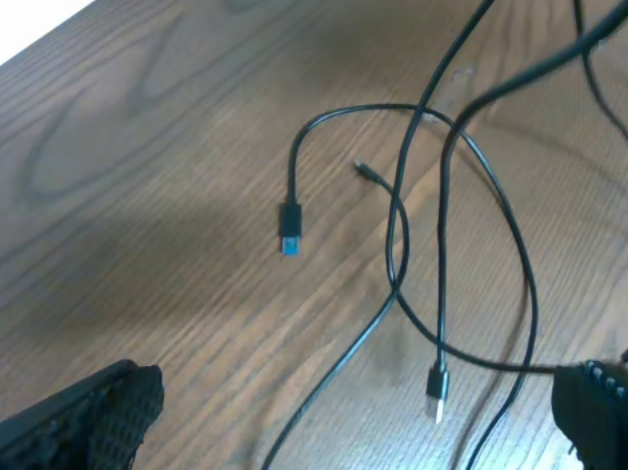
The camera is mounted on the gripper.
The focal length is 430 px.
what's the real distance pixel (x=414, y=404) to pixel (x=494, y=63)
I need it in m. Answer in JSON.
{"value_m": 0.331}

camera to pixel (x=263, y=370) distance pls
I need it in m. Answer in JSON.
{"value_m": 0.305}

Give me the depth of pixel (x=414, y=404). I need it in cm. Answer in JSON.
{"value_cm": 30.1}

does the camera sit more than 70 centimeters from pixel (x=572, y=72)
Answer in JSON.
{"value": false}

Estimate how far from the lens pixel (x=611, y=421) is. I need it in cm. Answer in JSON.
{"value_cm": 7.2}

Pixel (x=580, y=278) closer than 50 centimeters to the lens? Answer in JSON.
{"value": true}

